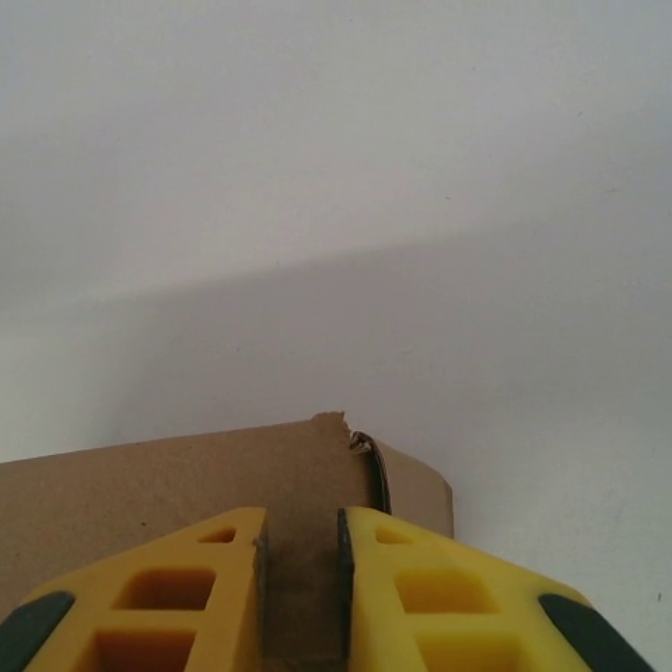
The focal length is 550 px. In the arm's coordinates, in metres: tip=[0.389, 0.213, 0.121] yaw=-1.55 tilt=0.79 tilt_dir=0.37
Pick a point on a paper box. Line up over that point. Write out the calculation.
Paper box: at (104, 517)
Where the gripper would land: (309, 542)
Error right in the picture ~ -0.046 m
Error up in the picture ~ 0.004 m
Picture right, in the arm's axes = (cos(yaw), sin(yaw)) = (cos(-1.55), sin(-1.55)) = (0.021, -1.000)
Picture up, in the arm's axes = (-sin(yaw), cos(yaw)) = (1.000, 0.021)
Move = error right * picture right + error up * picture up = -0.046 * (0.021, -1.000) + 0.004 * (1.000, 0.021) = (0.003, 0.046) m
Target = tip + move = (0.389, 0.213) + (0.003, 0.046) = (0.392, 0.259) m
Distance to move = sqrt(0.003**2 + 0.046**2) = 0.046 m
Lined up before moving (within 0.02 m)? 0.046 >= 0.02, so no
